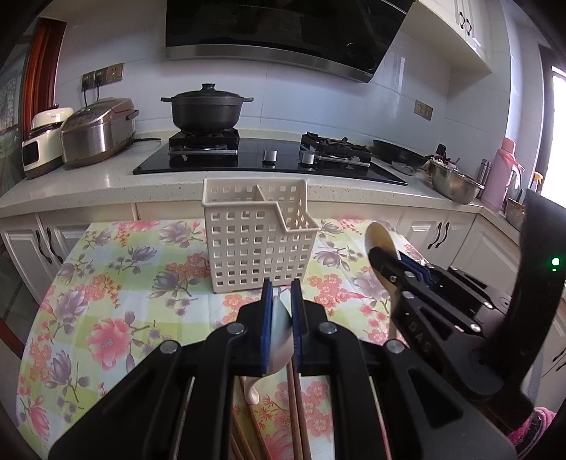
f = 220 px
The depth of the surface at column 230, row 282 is 30 centimetres.
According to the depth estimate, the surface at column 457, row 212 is 70 centimetres from the camera.
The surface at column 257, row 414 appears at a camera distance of 17 centimetres.
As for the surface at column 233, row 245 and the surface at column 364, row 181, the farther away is the surface at column 364, row 181.
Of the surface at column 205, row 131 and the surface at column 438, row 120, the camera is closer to the surface at column 205, row 131.
